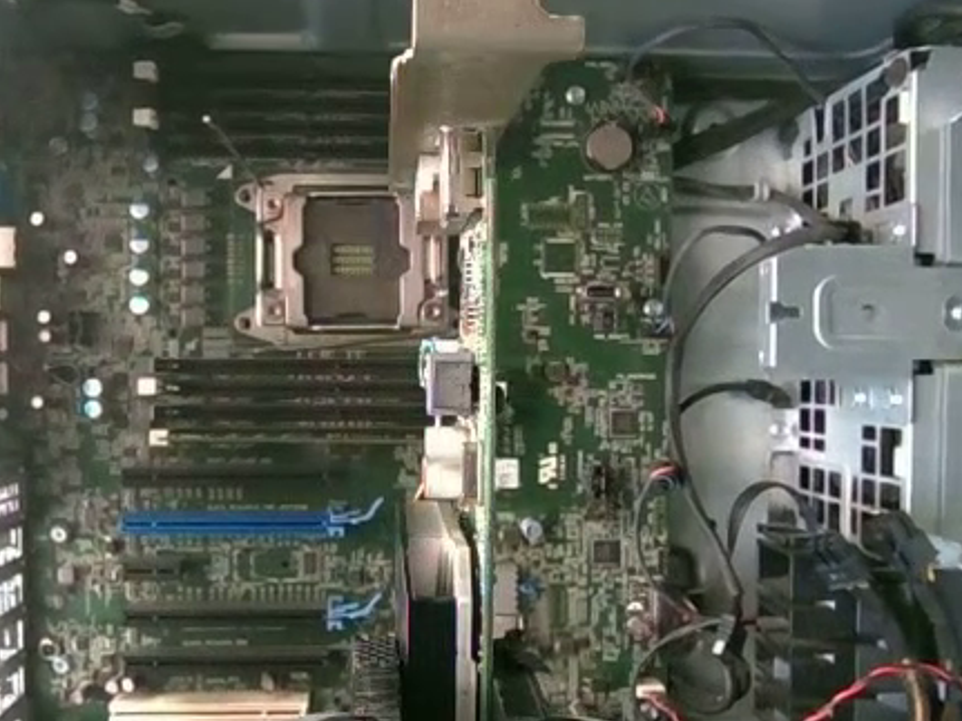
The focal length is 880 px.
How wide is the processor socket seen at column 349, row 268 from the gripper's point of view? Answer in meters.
0.08 m

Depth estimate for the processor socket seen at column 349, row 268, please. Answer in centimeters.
39 cm

